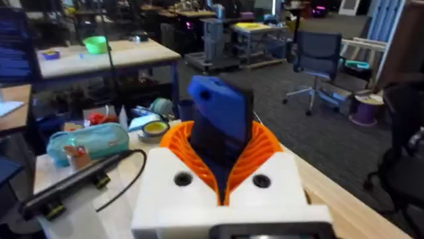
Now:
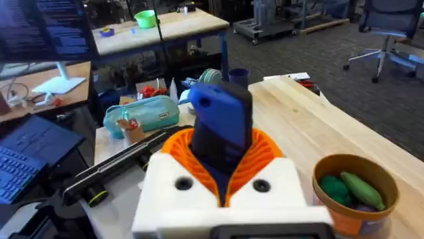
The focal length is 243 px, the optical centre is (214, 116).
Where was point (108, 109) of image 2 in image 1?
[54, 136]
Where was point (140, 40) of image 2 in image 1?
[88, 65]
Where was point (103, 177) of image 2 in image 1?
[61, 194]
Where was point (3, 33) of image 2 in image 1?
out of view
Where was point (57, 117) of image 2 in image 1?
out of view
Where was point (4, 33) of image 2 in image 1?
out of view
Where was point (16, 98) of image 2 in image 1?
out of view
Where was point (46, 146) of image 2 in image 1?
out of view
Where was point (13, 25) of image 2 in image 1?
out of view
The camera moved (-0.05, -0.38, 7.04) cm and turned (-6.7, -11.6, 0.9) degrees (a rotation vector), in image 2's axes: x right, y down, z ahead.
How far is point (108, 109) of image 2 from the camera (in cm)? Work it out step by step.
Match in image 1: (54, 136)
Lens distortion: small
Corrected for the turn = (54, 136) rotated by (6.7, 11.6, -0.9) degrees = (117, 109)
Shift in x = 117 − 108 = 9 px, too small to triangulate
Depth by eye ≈ 77.1 cm
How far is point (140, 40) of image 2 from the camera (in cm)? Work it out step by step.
Match in image 1: (88, 65)
Lens distortion: small
Corrected for the turn = (88, 65) rotated by (6.7, 11.6, -0.9) degrees = (142, 41)
Shift in x = 142 − 140 = 2 px, too small to triangulate
Depth by eye ≈ 210.6 cm
